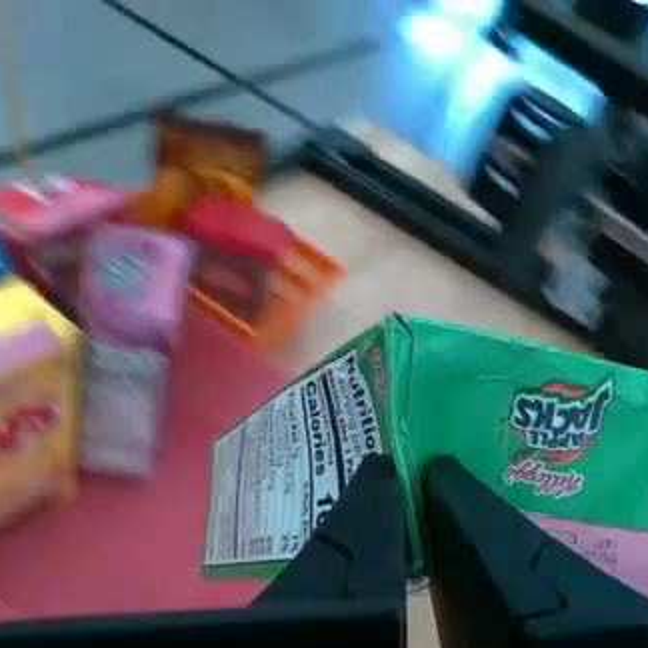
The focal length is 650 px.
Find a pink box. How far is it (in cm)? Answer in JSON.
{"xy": [137, 267], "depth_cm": 30.5}
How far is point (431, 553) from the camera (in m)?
0.091
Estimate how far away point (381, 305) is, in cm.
55.7
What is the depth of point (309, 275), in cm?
47.7
